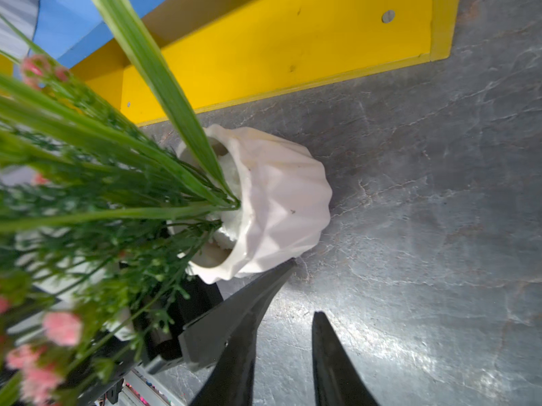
As the crow flies, the surface at column 389, row 205 to the surface at column 346, row 218 is 36 mm.
Of the two, the surface at column 500, row 312 and the surface at column 240, row 57, the farther is the surface at column 240, row 57.
From the lens, the surface at column 389, row 205 is about 181 mm away.
Relative to the camera, the surface at column 279, row 236 sits at a depth of 131 mm.
The surface at column 66, row 18 lies at roughly 203 mm from the camera.
The z-distance from the camera to the surface at column 346, row 218 is 200 mm.
The straight-line distance between the surface at column 240, row 57 and the surface at column 500, row 312 is 315 mm.
